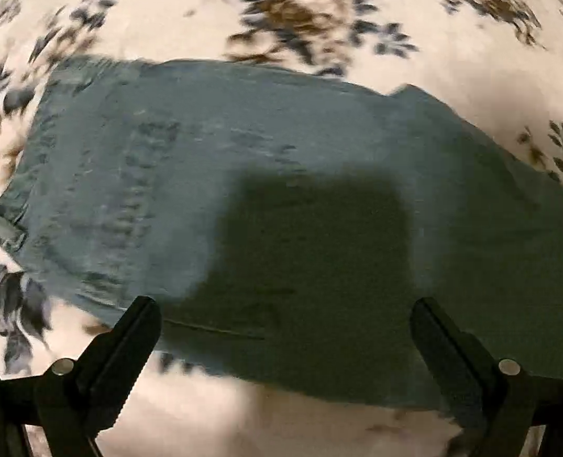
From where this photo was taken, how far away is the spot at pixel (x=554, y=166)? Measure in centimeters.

23.7cm.

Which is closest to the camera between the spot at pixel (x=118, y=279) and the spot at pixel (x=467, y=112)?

The spot at pixel (x=118, y=279).

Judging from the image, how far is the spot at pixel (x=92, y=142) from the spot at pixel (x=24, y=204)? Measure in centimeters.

7.8cm.

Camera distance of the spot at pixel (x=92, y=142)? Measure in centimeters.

19.6cm.

